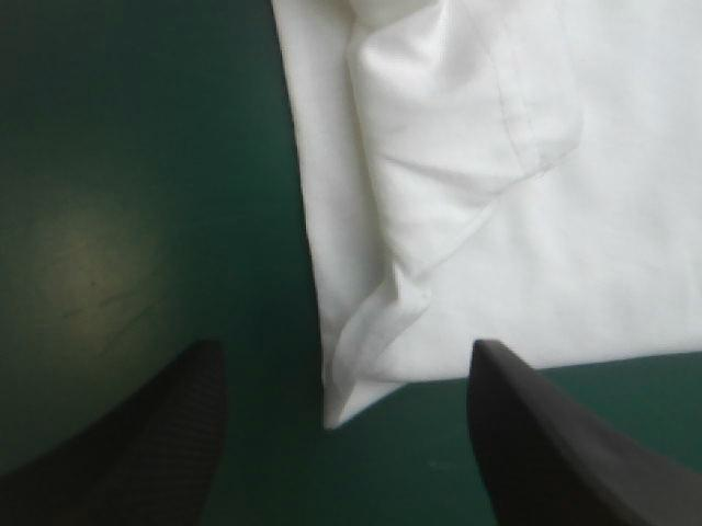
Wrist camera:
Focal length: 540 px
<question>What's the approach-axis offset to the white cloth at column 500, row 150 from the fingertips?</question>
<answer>44 mm.</answer>
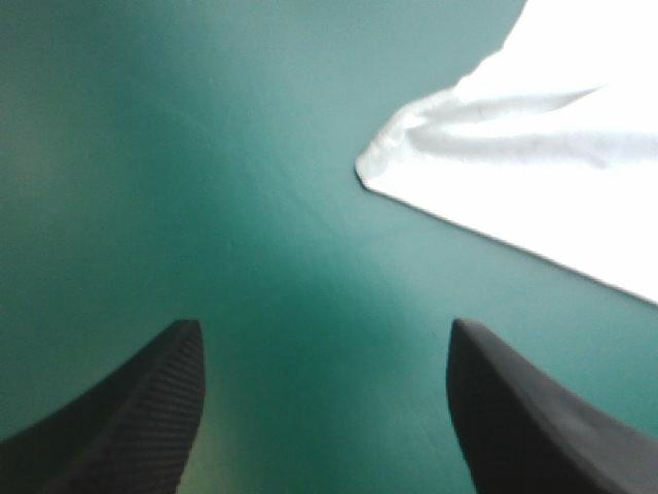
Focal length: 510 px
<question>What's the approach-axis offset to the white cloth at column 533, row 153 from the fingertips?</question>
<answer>130 mm.</answer>
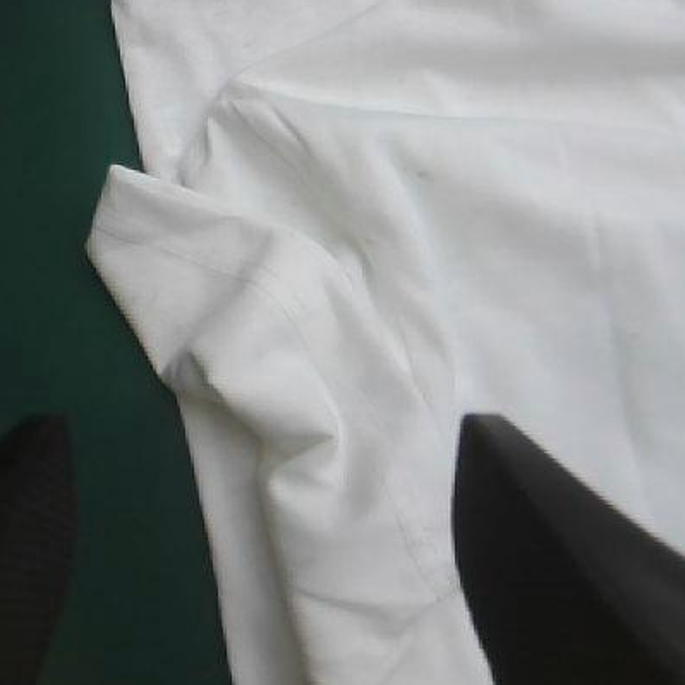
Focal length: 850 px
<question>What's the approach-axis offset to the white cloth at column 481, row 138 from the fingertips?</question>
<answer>200 mm.</answer>
